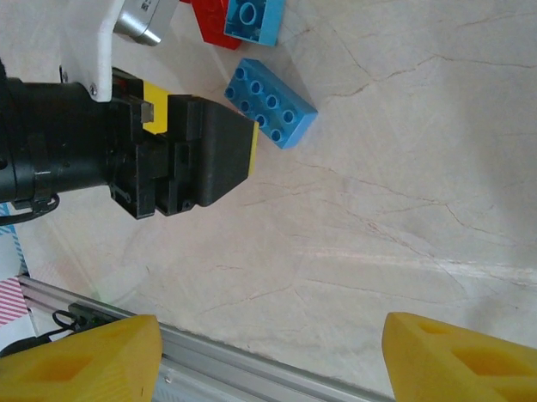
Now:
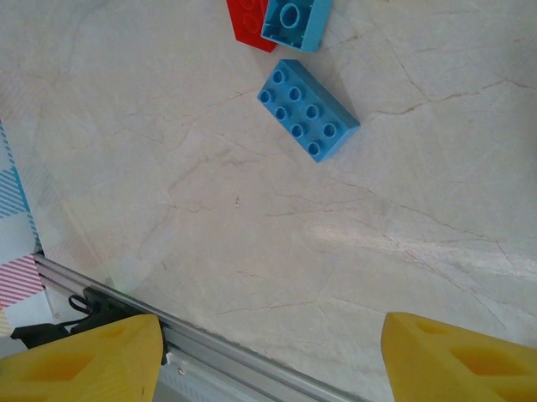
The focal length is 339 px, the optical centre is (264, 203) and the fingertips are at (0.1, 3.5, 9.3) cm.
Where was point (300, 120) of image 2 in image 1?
[263, 111]
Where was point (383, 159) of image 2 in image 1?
[340, 138]
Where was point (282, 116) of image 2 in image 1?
[246, 108]
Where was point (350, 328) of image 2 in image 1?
[326, 309]
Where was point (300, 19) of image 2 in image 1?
[256, 15]
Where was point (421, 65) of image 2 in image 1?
[365, 50]
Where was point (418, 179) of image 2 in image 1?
[372, 154]
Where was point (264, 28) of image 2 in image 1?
[226, 27]
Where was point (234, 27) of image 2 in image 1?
[201, 29]
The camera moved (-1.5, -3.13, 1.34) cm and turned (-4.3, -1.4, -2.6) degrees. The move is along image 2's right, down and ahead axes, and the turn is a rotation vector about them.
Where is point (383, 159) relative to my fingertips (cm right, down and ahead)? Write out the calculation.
Same point in image 1: (340, 138)
Lens distortion: small
Without the rotation = (340, 138) rotated by (4.3, 1.4, 2.6) degrees = (354, 115)
Disparity in y = 115 − 159 = -44 px
Pixels from centre = 115 − 203 = -88 px
Depth = (focal length × move down − pixels from centre × move ahead) ÷ disparity = (339 × (-3.13) − (-88) × 1.34) ÷ (-44) = (-1061.07 − (-117.92)) ÷ (-44) = -943.15 ÷ (-44) = 21.4 cm
Right of the camera = (x − centre x) × depth ÷ focal length = (383 − 264) × 21.4 ÷ 339 = 7.5 cm
Down from the camera = (y − centre y) × depth ÷ focal length = (159 − 203) × 21.4 ÷ 339 = -2.8 cm
Offset = (right, down, depth) − fingertips = (7.5, -2.8, 21.4) − (0.1, 3.5, 9.3) = (7.4, -6.3, 12.1) cm
Between the fingers? no
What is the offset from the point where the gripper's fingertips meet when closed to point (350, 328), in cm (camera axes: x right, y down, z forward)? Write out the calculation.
Same point in image 1: (326, 309)
Lens distortion: small
Without the rotation = (326, 309) rotated by (4.3, 1.4, 2.6) degrees = (329, 285)
Disparity in y = 285 − 328 = -43 px
Pixels from centre = 285 − 203 = 82 px
Depth = (focal length × move down − pixels from centre × move ahead) ÷ disparity = (339 × (-3.13) − 82 × 1.34) ÷ (-43) = (-1061.07 − 109.88) ÷ (-43) = -1170.95 ÷ (-43) = 27.2 cm
Right of the camera = (x − centre x) × depth ÷ focal length = (350 − 264) × 27.2 ÷ 339 = 6.9 cm
Down from the camera = (y − centre y) × depth ÷ focal length = (328 − 203) × 27.2 ÷ 339 = 10.0 cm
Offset = (right, down, depth) − fingertips = (6.9, 10.0, 27.2) − (0.1, 3.5, 9.3) = (6.8, 6.5, 17.9) cm
Between the fingers? no
